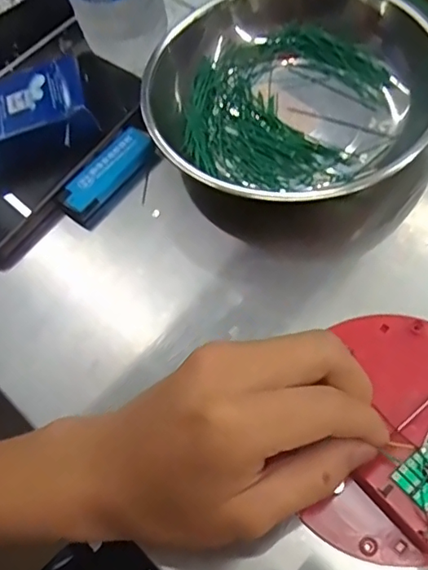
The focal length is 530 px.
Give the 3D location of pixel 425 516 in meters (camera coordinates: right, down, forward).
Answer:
(0.093, 0.101, 0.219)

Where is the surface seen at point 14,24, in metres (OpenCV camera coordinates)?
(-0.157, -0.205, 0.443)

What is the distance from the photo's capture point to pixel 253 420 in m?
0.186

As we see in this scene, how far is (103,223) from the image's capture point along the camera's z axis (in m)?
0.364

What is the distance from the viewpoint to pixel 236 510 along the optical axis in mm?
201

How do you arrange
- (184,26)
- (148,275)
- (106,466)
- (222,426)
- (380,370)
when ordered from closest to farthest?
(222,426) → (106,466) → (380,370) → (148,275) → (184,26)

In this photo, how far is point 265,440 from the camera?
7.41 inches

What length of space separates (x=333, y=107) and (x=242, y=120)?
0.063 m

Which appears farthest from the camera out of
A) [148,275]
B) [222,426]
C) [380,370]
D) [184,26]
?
[184,26]

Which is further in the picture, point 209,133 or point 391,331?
point 209,133

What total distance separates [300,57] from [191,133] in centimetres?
10.6

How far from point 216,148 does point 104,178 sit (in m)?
0.077

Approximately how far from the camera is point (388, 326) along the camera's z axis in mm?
279

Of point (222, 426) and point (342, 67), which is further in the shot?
point (342, 67)

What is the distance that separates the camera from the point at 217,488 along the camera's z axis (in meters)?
0.194

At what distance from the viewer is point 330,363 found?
21.4cm

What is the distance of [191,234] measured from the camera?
34.1 cm

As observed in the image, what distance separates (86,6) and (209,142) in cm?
12.4

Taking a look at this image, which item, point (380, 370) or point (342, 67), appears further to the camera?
point (342, 67)

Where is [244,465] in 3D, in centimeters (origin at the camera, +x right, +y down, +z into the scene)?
(1.1, 6.6, 18.9)

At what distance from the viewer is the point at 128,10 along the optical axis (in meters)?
0.384

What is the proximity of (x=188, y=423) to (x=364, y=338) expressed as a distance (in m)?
0.127

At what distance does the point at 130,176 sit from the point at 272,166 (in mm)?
95
